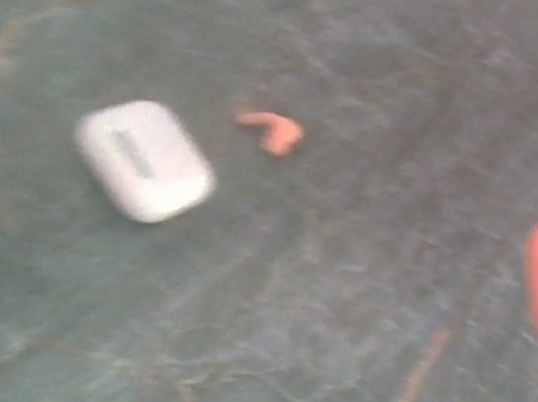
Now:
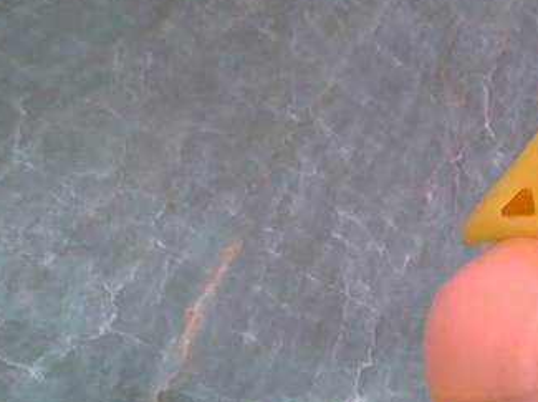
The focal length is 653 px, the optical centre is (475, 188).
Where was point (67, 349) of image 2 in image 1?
[324, 395]
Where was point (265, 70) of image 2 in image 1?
[476, 198]
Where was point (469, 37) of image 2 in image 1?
out of view
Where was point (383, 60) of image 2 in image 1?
out of view
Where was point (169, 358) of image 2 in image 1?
out of view
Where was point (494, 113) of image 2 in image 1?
out of view
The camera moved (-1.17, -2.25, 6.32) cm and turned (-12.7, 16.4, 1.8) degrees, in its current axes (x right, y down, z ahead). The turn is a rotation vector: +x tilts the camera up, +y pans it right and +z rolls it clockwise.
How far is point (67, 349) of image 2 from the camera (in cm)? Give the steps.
Same point in image 1: (324, 395)
Lens distortion: small
Without the rotation = (324, 395) rotated by (12.7, -16.4, -1.8) degrees = (124, 265)
Shift in y = 265 - 349 = -84 px
Pixels from centre = 265 - 188 = 77 px
Depth = (focal length × move down - pixels from centre × move ahead) / shift = (653 × (-2.25) - 77 × 6.32) / (-84) = (-1469.25 - 486.64) / (-84) = -1955.89 / (-84) = 23.3 cm
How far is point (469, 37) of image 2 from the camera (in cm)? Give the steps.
Same point in image 1: out of view, so can't triangulate
Depth ≈ 45.5 cm
